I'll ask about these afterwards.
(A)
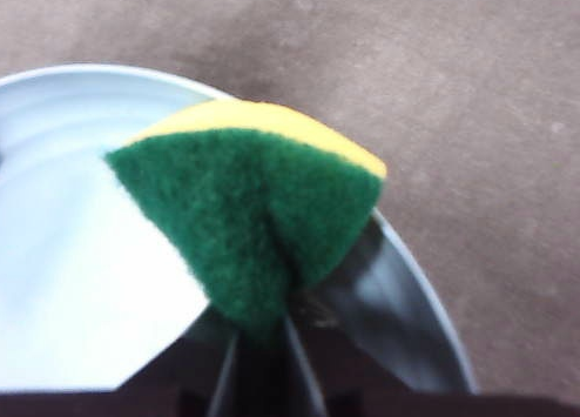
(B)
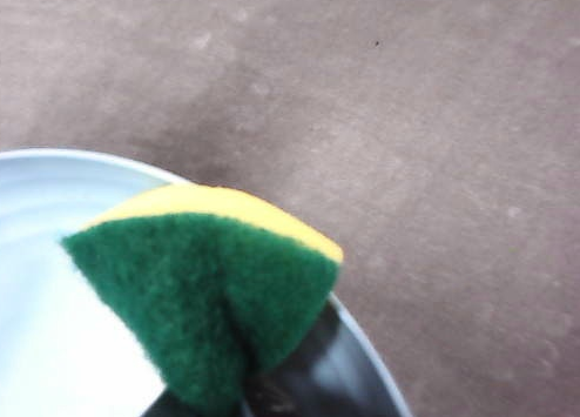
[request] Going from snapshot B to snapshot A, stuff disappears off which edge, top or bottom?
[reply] top
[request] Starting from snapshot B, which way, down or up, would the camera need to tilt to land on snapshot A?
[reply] down
